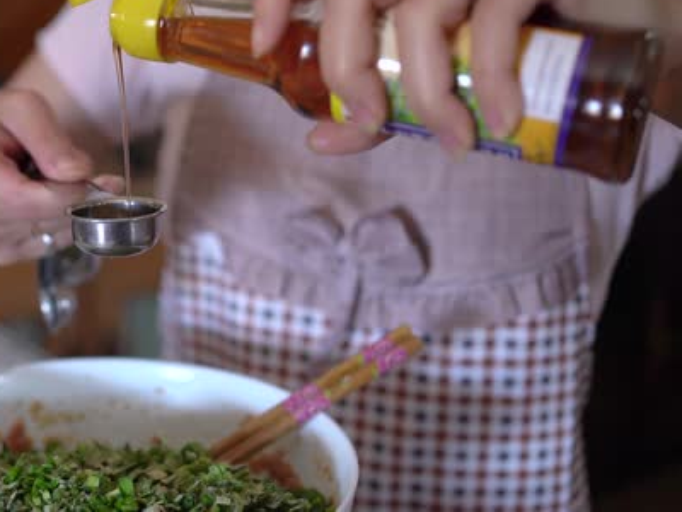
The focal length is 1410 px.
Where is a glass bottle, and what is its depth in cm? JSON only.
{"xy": [551, 70], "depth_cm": 52.9}
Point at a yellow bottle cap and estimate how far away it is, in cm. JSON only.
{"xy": [128, 4], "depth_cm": 59.9}
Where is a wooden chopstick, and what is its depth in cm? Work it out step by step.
Pixel: (331, 396)
Endpoints: (219, 459), (420, 342)
Apparent size = sqrt((420 - 219)^2 + (459 - 342)^2) = 233 px
True size ≈ 11.8 cm
Depth = focal length * true size / apparent size = 1410 * 11.8 / 233 = 71.4 cm
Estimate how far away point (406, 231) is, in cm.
86.6
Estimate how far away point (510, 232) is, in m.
0.862
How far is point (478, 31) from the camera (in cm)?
53.2
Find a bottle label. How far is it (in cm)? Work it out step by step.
Pixel: (537, 87)
Endpoints: (336, 104), (578, 87)
Apparent size = sqrt((578 - 336)^2 + (104 - 87)^2) = 243 px
True size ≈ 9.2 cm
Depth = focal length * true size / apparent size = 1410 * 9.2 / 243 = 53.4 cm
